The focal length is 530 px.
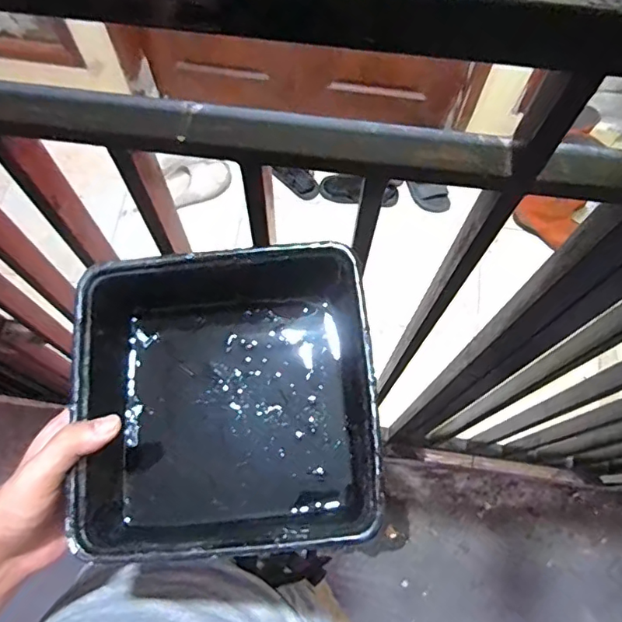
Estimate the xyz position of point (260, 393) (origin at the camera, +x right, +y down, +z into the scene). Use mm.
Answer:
(-39, 64, 405)

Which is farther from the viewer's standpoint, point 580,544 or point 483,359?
point 580,544

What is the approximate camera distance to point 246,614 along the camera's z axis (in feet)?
1.467

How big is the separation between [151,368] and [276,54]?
1.644 metres

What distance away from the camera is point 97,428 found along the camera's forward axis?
0.332 meters

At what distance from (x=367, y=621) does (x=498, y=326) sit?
120.0 cm

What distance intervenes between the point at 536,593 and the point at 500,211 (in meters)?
1.478

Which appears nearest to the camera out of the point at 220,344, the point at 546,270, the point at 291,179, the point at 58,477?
the point at 58,477

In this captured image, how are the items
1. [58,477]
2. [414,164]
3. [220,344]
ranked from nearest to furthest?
[58,477] → [414,164] → [220,344]

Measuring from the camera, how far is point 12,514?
327 millimetres

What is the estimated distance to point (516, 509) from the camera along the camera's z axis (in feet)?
5.040

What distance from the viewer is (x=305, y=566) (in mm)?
587

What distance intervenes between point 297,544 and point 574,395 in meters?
0.733

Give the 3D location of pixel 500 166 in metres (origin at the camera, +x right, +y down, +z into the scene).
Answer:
(0.132, -0.100, 0.372)

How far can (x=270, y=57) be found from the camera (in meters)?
1.810

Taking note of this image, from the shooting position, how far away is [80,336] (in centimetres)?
35.8

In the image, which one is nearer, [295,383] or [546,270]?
[295,383]

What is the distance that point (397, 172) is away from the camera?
15.00 inches

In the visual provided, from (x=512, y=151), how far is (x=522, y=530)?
1.451 m

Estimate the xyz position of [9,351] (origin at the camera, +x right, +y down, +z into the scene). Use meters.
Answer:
(-0.588, 0.080, 1.029)

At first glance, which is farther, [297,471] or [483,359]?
[483,359]

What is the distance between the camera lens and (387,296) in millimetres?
1952

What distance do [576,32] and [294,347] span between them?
0.266 meters
